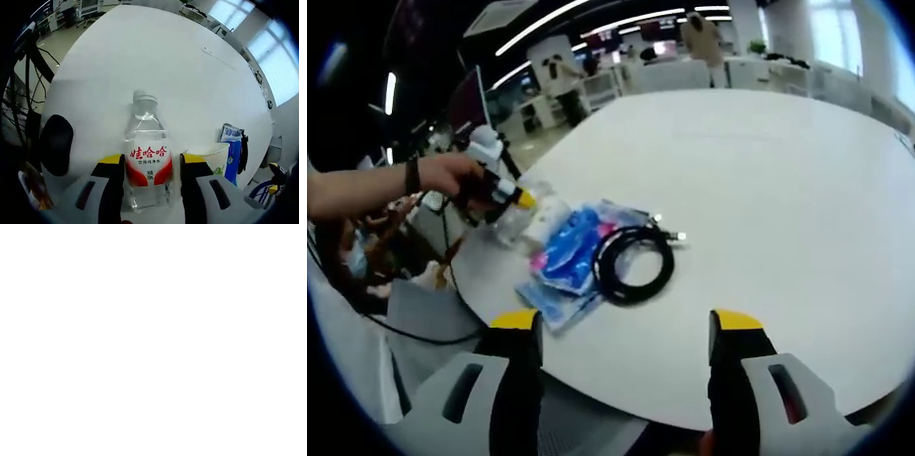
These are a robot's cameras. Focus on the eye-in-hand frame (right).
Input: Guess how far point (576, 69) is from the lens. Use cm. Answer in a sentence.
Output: Seen from the camera, point (576, 69) lies at a depth of 248.1 cm.
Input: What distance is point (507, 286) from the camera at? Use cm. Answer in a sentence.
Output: In camera coordinates, point (507, 286) has a depth of 32.1 cm.
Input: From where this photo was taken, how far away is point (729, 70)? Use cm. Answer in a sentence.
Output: The distance from the camera to point (729, 70) is 189.0 cm.
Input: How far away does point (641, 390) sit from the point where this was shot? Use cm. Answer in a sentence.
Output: Along the camera's viewing axis, point (641, 390) is 16.6 cm out.
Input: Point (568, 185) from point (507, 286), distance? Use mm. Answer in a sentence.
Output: The real-world distance between point (568, 185) and point (507, 286) is approximately 273 mm.
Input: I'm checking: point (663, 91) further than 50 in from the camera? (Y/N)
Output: N
